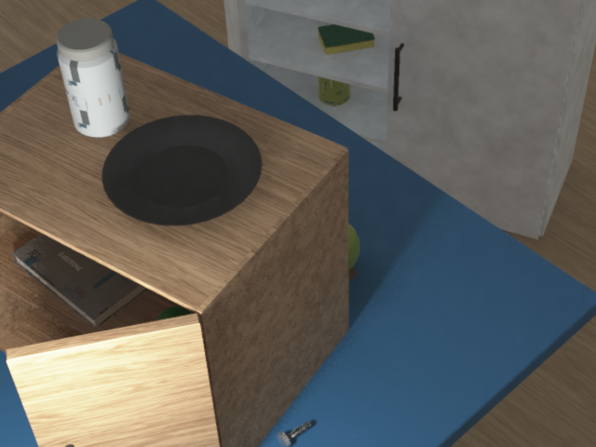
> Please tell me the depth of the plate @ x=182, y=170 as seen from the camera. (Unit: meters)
1.2 m
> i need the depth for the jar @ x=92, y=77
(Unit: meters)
1.2 m
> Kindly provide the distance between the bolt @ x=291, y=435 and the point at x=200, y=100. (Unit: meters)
0.4 m
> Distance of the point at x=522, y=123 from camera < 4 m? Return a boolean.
true
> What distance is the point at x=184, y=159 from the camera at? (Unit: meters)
1.2 m
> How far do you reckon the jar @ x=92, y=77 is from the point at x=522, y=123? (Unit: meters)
1.3 m
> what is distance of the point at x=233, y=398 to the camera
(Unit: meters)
1.2 m
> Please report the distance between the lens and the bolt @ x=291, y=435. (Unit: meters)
1.3 m
